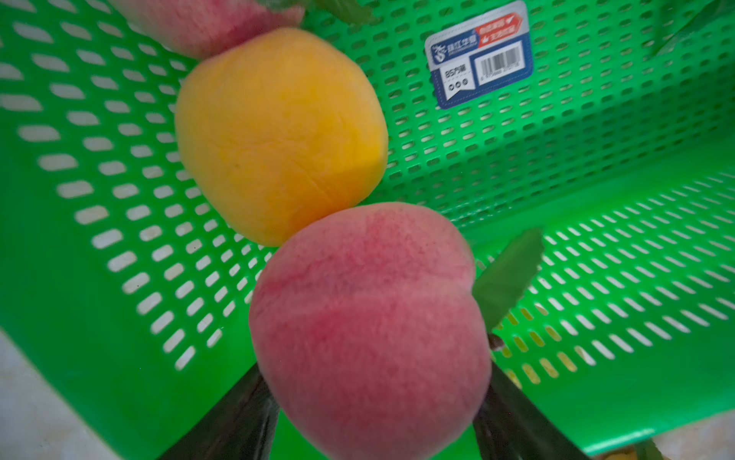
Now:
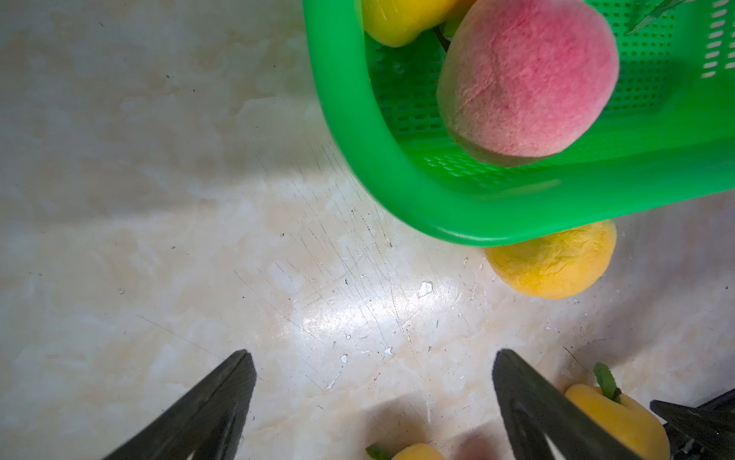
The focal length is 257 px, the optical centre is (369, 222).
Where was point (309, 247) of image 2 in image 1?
hidden
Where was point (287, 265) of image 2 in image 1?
hidden
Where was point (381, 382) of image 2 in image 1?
out of view
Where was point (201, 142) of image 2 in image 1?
hidden
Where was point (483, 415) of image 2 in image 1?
out of view
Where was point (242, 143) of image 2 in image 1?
hidden
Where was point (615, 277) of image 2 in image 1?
hidden
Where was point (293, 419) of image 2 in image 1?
out of view
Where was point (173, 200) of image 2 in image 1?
hidden
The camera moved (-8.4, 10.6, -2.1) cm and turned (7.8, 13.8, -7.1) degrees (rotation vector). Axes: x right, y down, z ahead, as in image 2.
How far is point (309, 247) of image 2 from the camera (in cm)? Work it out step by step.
In image 1: hidden, so can't triangulate
Estimated depth ≈ 17.3 cm
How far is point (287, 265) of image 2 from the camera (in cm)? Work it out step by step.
In image 1: hidden, so can't triangulate
Estimated depth ≈ 17.1 cm
